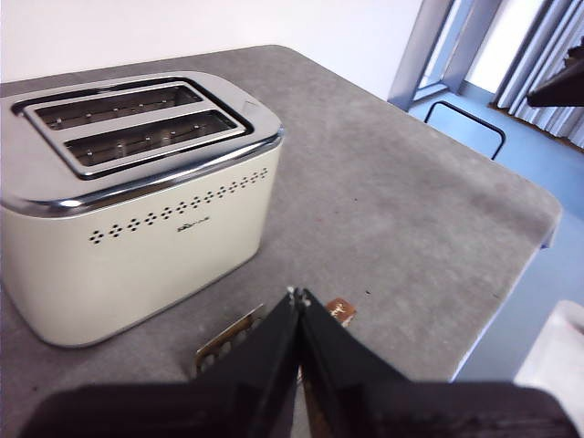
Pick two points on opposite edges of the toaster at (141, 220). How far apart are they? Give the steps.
Physical size ~ 23.6 cm
Edge pixels: (141, 76), (141, 320)
Apparent size = 320 - 76 = 244 px
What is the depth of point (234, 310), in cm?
44.6
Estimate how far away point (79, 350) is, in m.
0.380
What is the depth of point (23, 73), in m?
0.696
